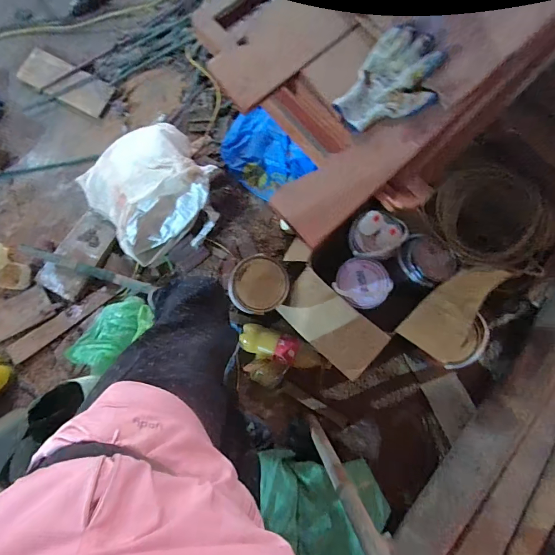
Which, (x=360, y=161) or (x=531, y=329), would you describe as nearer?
(x=360, y=161)

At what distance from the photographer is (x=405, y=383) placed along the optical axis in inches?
49.12

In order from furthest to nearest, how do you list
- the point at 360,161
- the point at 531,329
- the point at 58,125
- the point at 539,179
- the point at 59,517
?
the point at 58,125
the point at 531,329
the point at 539,179
the point at 360,161
the point at 59,517

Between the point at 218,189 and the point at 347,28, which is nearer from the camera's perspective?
the point at 347,28

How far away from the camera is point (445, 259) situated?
1125mm

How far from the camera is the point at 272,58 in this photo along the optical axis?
2.146 ft

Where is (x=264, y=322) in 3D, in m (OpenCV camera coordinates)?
(-0.044, 0.154, 1.263)

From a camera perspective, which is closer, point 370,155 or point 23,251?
point 370,155

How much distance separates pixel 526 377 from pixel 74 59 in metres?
1.916

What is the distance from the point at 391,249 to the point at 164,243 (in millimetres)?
750

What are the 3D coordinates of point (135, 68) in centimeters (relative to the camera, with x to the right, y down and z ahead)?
(-54.4, -80.3, 143.1)

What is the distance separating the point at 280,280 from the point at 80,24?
125.9cm

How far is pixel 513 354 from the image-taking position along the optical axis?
1.218m

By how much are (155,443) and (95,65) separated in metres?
1.526

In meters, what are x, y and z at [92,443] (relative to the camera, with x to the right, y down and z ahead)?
(-0.179, 0.160, 0.359)

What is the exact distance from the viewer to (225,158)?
1.374m

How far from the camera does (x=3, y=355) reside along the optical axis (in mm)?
1187

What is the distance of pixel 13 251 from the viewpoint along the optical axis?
4.173ft

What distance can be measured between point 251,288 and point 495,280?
26.78 inches

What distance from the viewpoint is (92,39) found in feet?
4.624

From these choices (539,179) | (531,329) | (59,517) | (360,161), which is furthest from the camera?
(531,329)

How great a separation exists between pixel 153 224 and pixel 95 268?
0.807ft

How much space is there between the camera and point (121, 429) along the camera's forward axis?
0.373m
